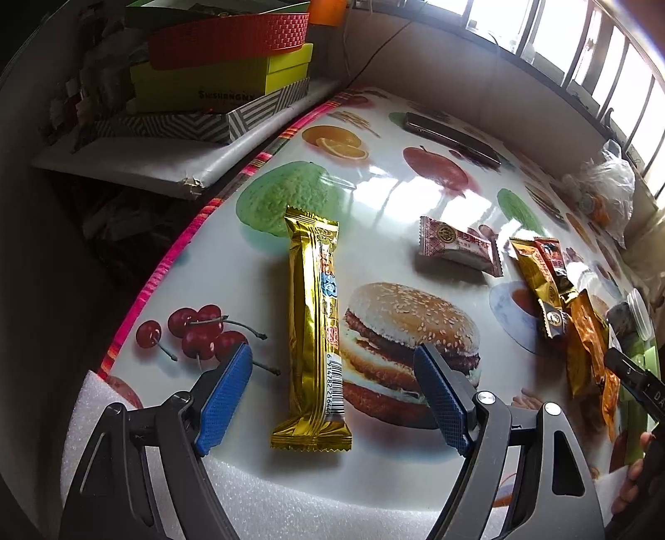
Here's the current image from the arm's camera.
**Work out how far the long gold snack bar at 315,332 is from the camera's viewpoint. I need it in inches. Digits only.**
4.2

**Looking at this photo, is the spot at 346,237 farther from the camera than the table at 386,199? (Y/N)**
N.

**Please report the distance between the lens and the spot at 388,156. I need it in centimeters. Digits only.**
24.4

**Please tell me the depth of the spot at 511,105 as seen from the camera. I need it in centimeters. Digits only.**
36.4

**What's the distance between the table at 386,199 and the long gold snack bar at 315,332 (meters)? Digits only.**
0.139

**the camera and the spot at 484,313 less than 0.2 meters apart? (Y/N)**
Y.

